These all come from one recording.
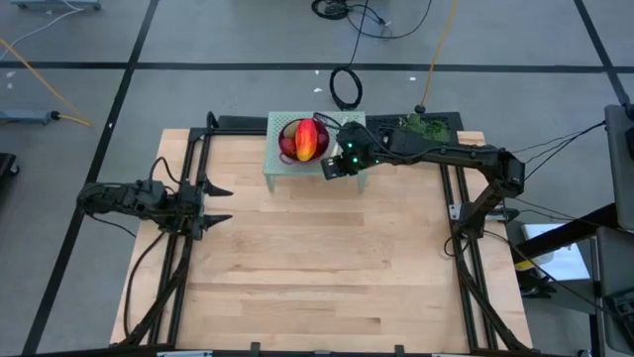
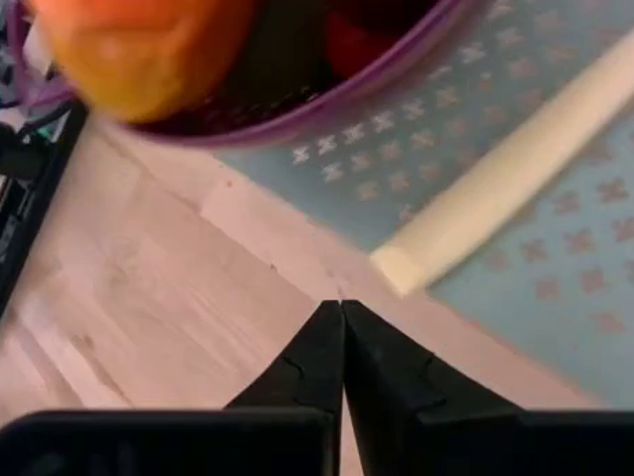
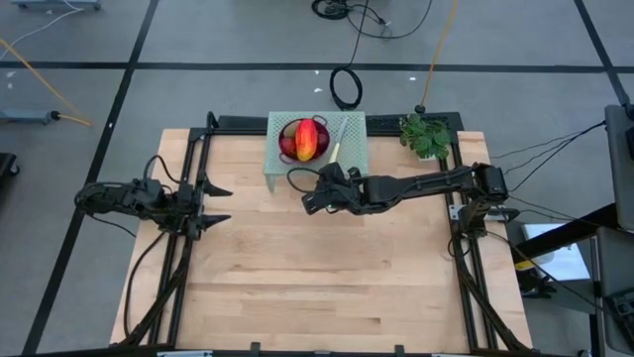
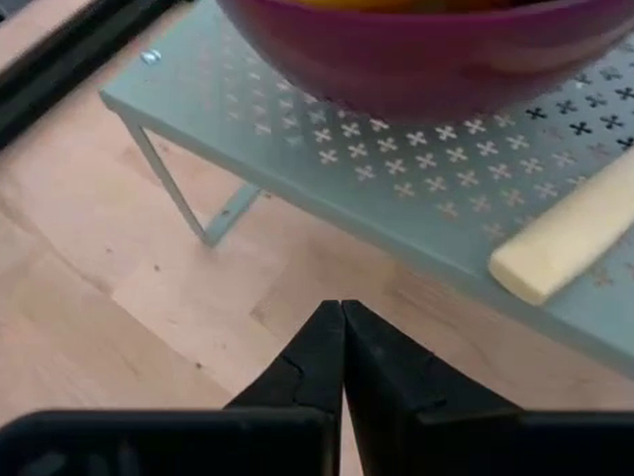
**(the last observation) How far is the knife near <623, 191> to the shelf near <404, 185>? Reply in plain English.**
My estimate is 7 cm.

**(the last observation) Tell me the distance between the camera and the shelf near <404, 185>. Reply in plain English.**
That's 16 cm.

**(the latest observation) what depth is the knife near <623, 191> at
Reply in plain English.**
Around 14 cm.

